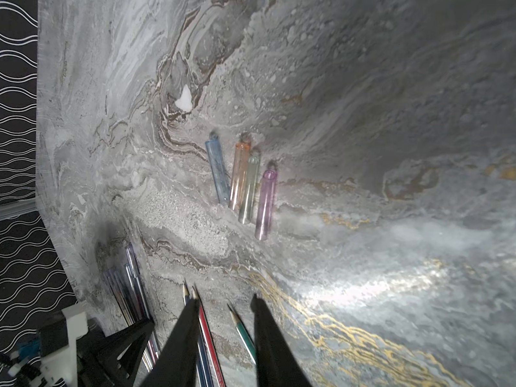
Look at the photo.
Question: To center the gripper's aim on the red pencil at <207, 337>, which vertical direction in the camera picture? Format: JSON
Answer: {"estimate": "down"}

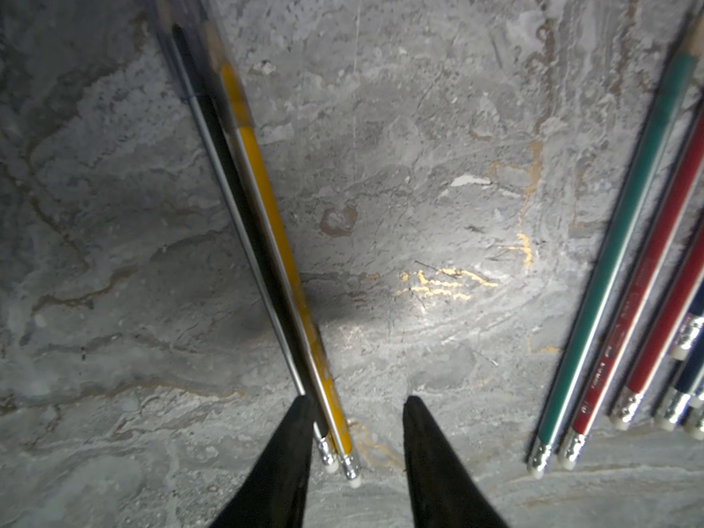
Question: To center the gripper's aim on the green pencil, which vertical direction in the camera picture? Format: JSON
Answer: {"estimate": "up"}

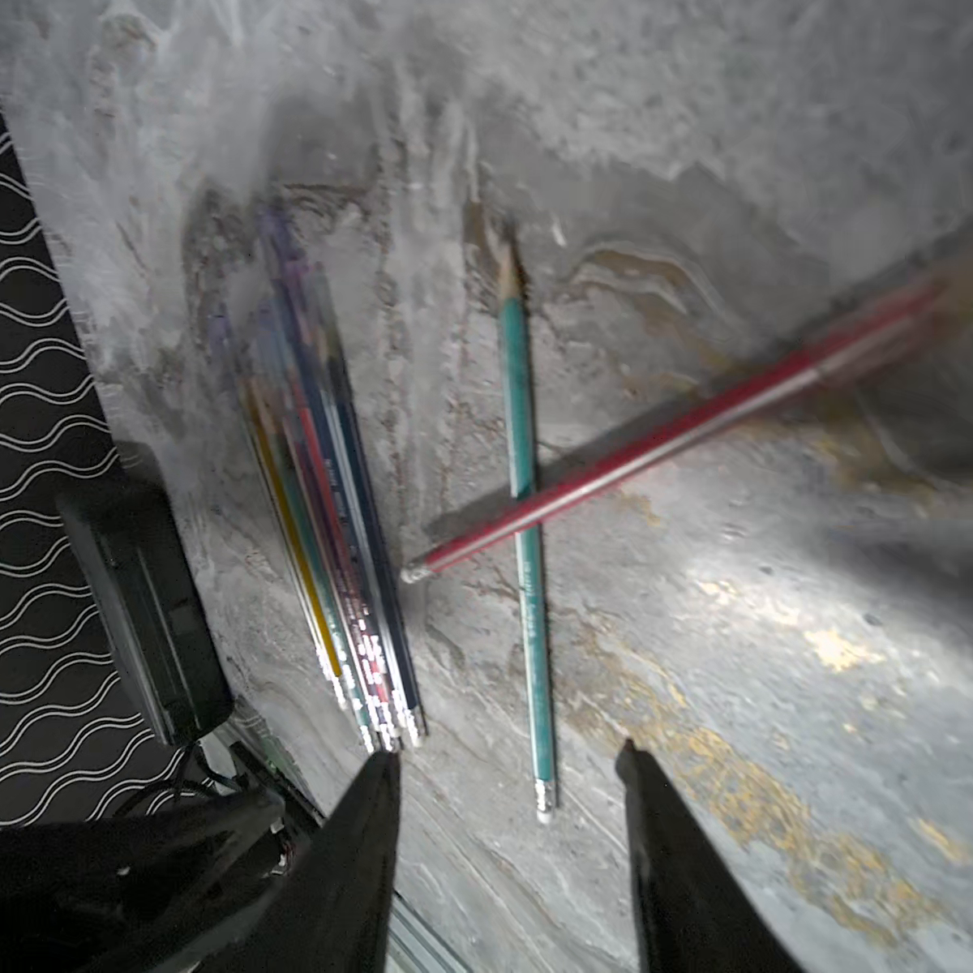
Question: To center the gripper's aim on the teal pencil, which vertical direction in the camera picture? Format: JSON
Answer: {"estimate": "up"}

